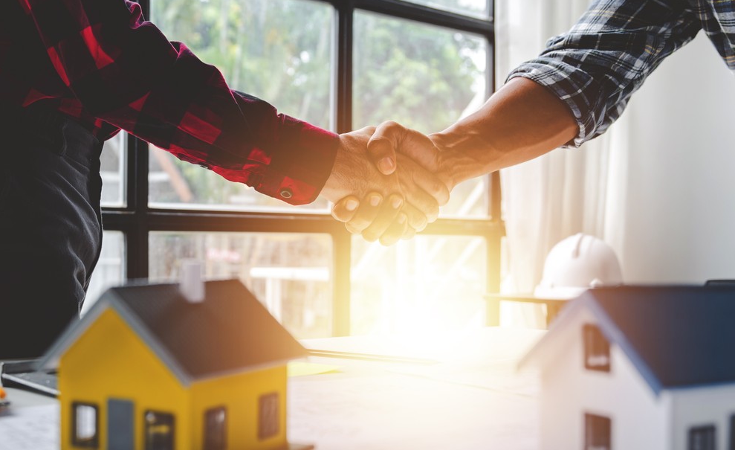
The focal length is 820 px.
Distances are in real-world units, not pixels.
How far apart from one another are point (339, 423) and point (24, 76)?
2.38ft

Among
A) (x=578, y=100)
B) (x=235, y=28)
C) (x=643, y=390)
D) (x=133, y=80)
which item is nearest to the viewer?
(x=643, y=390)

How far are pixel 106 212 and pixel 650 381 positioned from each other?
2.02m

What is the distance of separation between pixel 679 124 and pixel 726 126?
0.15 m

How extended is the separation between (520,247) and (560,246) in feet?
1.29

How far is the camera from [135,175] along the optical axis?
2.24 m

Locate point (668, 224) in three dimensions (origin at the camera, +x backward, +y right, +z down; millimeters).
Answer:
(-2695, 962, 3)

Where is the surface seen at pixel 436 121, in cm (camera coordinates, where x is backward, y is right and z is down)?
(-301, 24, -36)

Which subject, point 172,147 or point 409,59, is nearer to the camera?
point 172,147

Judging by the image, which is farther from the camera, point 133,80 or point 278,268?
point 278,268

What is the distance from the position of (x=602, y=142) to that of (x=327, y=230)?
96 centimetres

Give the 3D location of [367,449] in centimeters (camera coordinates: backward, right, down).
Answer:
(-48, 0, 13)

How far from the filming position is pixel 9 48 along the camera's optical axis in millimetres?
1025

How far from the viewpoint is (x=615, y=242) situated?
273 centimetres

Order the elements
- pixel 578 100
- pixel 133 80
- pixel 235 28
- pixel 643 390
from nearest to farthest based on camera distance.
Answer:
pixel 643 390 → pixel 133 80 → pixel 578 100 → pixel 235 28

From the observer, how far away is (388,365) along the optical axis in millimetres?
864

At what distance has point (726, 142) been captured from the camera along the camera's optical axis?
2.53 metres

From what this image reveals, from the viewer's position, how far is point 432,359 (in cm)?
91

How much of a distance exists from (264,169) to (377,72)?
5.68ft

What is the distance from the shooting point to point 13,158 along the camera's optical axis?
109 centimetres

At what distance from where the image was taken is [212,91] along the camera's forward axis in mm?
1071

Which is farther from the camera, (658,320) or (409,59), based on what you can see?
(409,59)

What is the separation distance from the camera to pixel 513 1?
295cm
